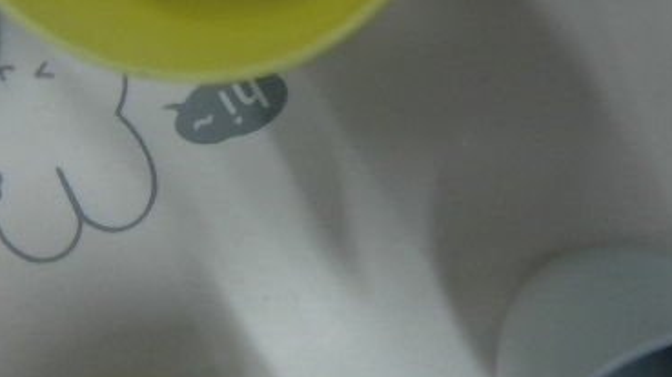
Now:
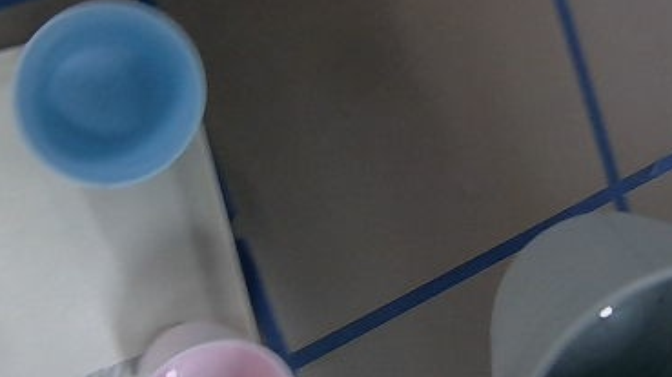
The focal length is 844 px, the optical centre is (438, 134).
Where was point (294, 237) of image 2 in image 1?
out of view
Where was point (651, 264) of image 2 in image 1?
moved
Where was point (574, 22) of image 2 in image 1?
out of view
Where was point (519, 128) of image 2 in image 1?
out of view
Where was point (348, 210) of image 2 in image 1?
out of view
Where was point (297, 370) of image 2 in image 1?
out of view
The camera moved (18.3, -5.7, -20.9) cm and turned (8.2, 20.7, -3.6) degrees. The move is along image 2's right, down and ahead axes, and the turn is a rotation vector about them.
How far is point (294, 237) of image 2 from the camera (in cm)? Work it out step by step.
Same point in image 1: out of view, so can't triangulate
Estimated depth ≈ 48.0 cm
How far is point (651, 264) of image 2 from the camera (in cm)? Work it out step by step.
Same point in image 1: it moved, so can't triangulate
Estimated depth ≈ 14.5 cm
